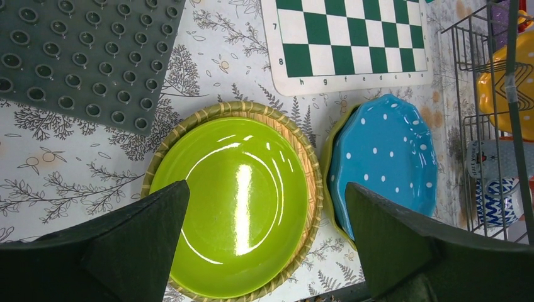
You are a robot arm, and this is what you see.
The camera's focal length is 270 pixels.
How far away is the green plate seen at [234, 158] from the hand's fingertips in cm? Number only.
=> 9.7
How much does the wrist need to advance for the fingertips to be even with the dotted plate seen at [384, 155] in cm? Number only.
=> 13.4
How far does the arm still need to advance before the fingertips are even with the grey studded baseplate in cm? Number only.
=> 9.7
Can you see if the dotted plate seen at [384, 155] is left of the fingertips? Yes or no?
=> No
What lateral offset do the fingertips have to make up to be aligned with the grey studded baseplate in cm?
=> left by 12.7
